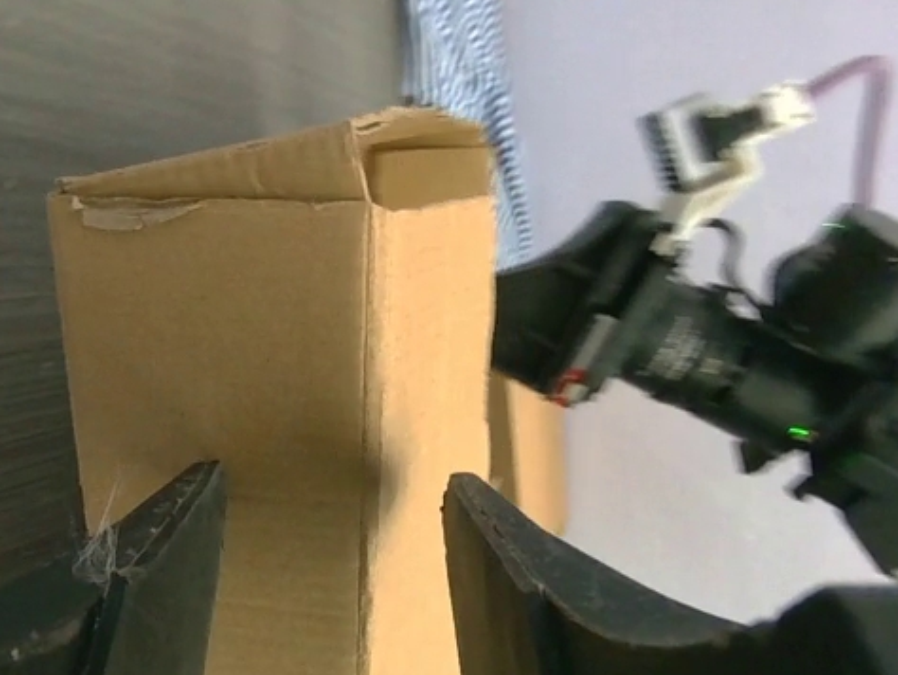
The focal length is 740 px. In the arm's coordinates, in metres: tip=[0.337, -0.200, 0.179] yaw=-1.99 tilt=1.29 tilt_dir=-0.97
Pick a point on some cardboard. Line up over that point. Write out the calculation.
Cardboard: pixel (275, 300)
Going straight down, the gripper lands at: (327, 472)
Error right in the picture ≈ -0.021 m
Error up in the picture ≈ 0.031 m
Picture right, in the arm's axes = (cos(yaw), sin(yaw)) = (cos(-1.99), sin(-1.99)) = (-0.407, -0.913)
Picture up, in the arm's axes = (-sin(yaw), cos(yaw)) = (0.913, -0.407)
Move = error right × picture right + error up × picture up = -0.021 × (-0.407, -0.913) + 0.031 × (0.913, -0.407) = (0.037, 0.007) m
Target = tip + move = (0.337, -0.200) + (0.037, 0.007) = (0.374, -0.193) m
Length of the move = √(0.037² + 0.007²) = 0.038 m
Lined up before the move (within 0.02 m)? 0.038 ≥ 0.02, so no
